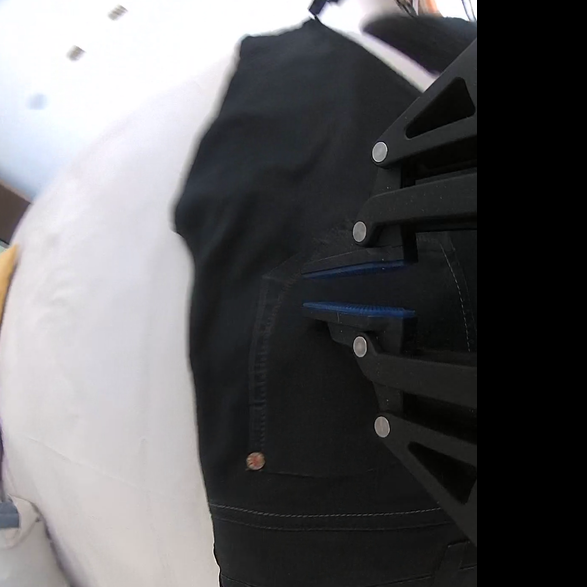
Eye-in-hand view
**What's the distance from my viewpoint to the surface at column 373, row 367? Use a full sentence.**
The surface at column 373, row 367 lies at roughly 69 millimeters from the camera.

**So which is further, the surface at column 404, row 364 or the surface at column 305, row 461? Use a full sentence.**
Checking the surface at column 404, row 364 against the surface at column 305, row 461, the farther from the camera turns out to be the surface at column 305, row 461.

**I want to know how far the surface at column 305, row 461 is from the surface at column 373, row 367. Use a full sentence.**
A straight line from the surface at column 305, row 461 to the surface at column 373, row 367 would be 96 millimeters long.

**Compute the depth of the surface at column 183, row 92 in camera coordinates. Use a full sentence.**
Along the camera's viewing axis, the surface at column 183, row 92 is 421 millimeters out.

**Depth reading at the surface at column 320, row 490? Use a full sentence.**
The camera depth at the surface at column 320, row 490 is 116 millimeters.

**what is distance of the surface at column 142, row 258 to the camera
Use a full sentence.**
Along the camera's viewing axis, the surface at column 142, row 258 is 292 millimeters out.

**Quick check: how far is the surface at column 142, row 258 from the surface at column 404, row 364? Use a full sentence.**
The surface at column 142, row 258 and the surface at column 404, row 364 sit about 290 millimeters from each other.

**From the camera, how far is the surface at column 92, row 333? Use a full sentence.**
From the viewpoint of this photo, the surface at column 92, row 333 is 297 millimeters away.

